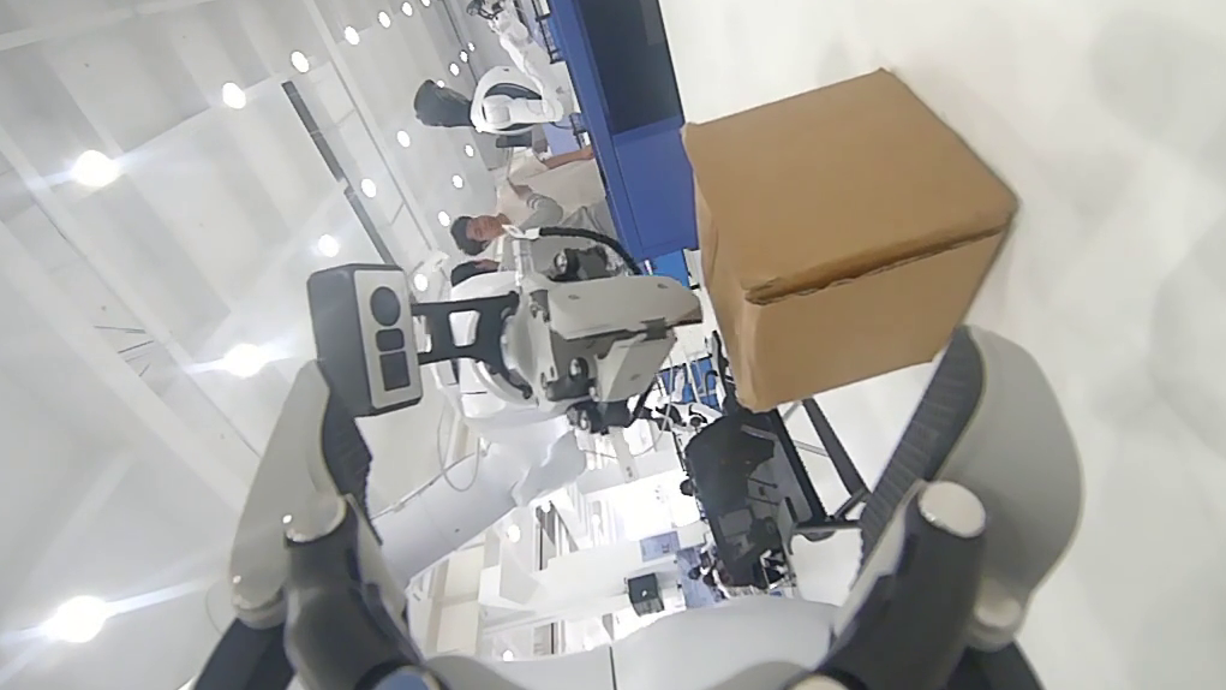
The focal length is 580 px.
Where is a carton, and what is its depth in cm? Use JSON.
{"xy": [837, 224], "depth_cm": 17.0}
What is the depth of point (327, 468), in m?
0.093
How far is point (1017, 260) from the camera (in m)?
0.170
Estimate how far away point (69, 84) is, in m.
3.835
